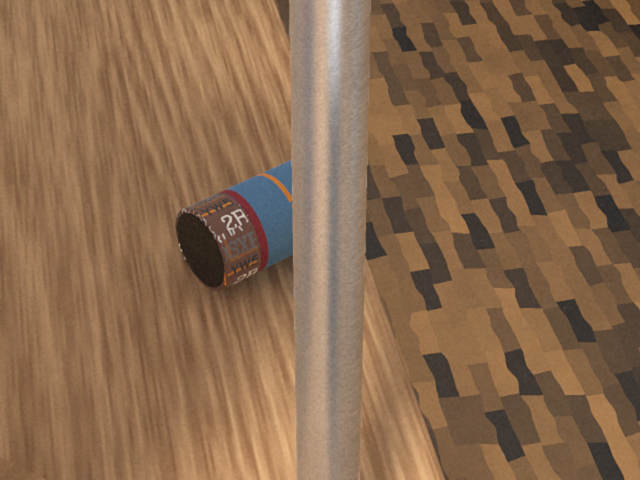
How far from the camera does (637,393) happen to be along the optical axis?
4.221 feet

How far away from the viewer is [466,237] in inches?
57.47

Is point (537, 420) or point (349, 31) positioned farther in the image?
point (537, 420)

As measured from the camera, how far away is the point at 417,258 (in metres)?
1.434

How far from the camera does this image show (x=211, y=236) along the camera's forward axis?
0.420 m

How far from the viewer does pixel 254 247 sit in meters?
0.425

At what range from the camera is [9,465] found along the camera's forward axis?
0.366 m

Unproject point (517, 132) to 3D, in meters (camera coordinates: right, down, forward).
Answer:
(0.213, -0.116, 1.605)

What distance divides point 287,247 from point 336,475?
148 mm

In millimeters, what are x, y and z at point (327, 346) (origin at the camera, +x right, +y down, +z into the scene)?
(1, 19, 272)

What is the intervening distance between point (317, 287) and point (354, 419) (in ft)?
0.117

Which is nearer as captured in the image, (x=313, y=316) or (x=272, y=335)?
(x=313, y=316)

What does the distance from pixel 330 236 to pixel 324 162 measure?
16mm

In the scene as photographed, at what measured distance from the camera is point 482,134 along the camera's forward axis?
1.602 metres

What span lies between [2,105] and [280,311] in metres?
0.147

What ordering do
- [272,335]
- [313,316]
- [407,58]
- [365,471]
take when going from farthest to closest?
[407,58] > [272,335] > [365,471] > [313,316]

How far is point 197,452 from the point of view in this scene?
0.384 meters

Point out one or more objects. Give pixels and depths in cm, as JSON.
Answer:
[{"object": "battery", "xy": [239, 229], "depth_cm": 42.2}]
